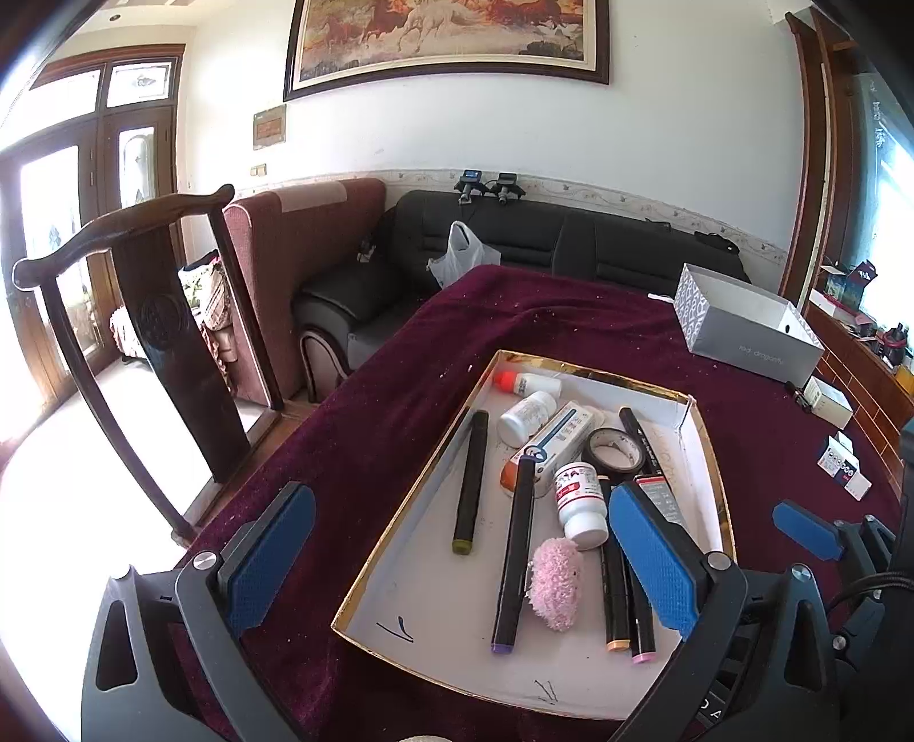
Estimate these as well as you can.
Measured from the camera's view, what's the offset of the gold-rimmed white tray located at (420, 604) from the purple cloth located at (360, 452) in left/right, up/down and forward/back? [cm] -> Right: 5.8 centimeters / down: 7.8 centimeters / back: 9.5 centimeters.
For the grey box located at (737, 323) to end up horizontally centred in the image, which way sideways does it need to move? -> Left.
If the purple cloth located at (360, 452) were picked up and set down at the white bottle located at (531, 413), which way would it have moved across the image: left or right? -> Right.
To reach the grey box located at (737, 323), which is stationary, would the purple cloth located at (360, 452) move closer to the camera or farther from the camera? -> Farther.
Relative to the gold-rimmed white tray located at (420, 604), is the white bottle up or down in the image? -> Up.
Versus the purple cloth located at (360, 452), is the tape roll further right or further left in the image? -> Right.
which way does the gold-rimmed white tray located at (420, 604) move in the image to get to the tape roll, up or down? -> Up.
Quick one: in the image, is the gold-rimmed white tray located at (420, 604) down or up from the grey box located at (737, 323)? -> Down.
